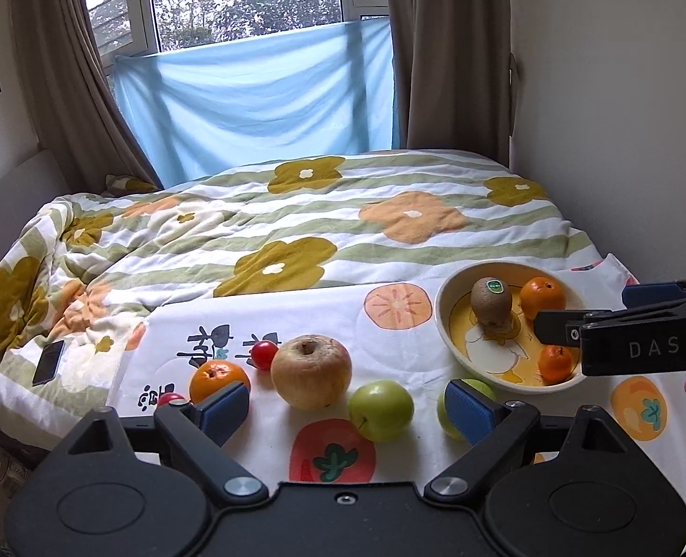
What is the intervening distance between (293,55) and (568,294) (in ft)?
4.808

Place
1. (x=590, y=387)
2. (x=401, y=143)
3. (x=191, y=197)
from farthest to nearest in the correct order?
(x=401, y=143)
(x=191, y=197)
(x=590, y=387)

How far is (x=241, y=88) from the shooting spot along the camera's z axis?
4.475 ft

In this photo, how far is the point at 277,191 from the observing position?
1.147 meters

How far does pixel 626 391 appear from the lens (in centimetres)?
27.6

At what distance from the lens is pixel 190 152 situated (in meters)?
1.502

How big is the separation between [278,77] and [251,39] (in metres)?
0.229

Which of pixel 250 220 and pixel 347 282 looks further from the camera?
pixel 250 220

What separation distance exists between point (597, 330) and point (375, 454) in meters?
0.225

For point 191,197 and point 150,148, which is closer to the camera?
point 191,197

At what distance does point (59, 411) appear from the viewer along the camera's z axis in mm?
512

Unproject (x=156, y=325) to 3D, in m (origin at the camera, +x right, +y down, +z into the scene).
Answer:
(-0.252, 0.059, 0.423)

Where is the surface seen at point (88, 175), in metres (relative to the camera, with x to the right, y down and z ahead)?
(-1.261, -0.543, 1.352)

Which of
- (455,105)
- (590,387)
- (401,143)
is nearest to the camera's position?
(590,387)

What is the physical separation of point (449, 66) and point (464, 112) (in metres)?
0.230

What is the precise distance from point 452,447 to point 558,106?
1244 mm

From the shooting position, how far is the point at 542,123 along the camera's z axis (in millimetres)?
1100

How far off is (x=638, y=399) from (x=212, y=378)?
0.449m

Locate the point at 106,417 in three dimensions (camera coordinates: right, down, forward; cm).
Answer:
(-6.9, 3.9, 7.9)

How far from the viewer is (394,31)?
1177mm

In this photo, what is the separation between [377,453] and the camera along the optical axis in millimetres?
274

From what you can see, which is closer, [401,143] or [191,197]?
[191,197]

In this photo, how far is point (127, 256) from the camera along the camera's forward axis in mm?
946
